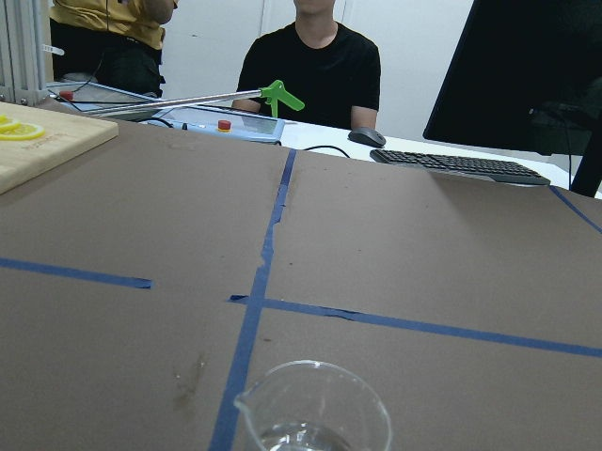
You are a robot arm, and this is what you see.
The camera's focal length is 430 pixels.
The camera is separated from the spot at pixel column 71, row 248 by 32.2 centimetres.
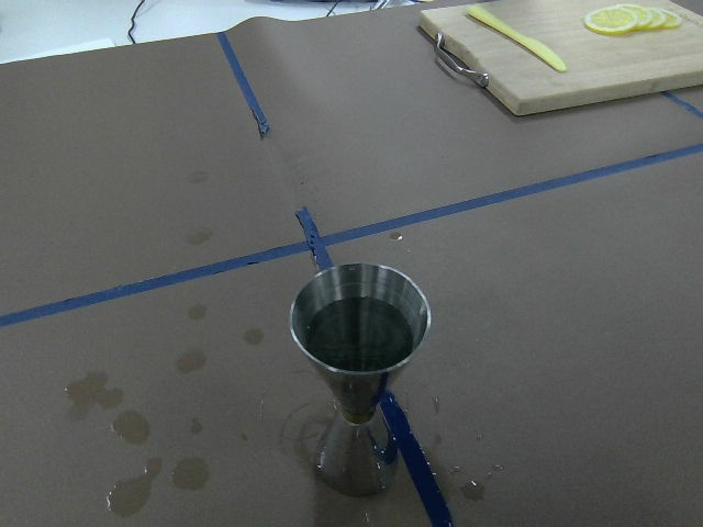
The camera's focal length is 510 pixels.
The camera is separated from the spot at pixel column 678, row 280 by 34.0 centimetres.
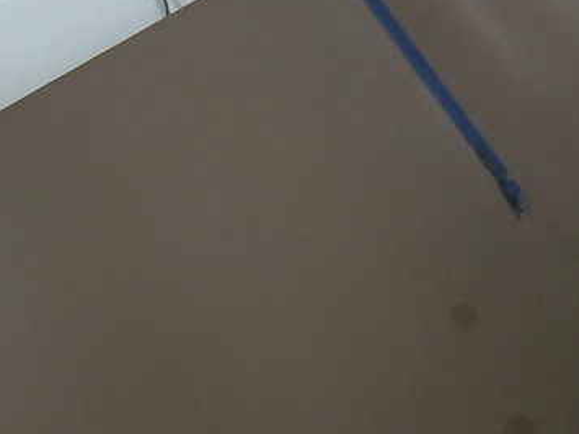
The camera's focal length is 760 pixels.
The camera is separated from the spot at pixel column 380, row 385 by 46.6 centimetres.
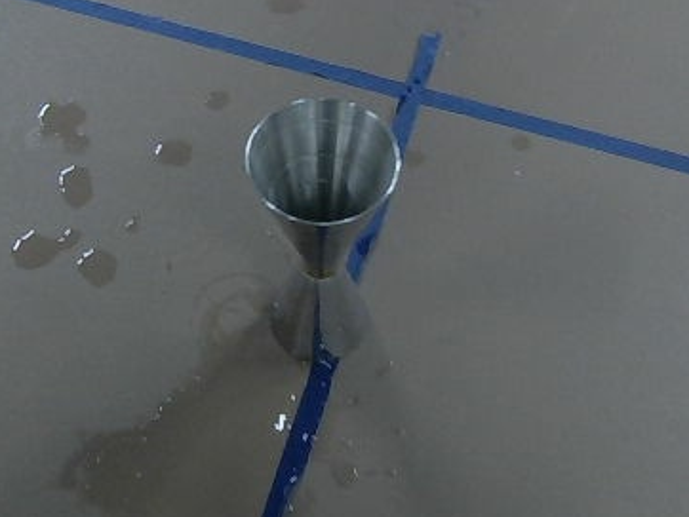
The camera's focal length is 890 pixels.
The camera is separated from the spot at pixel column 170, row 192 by 40.3 centimetres.
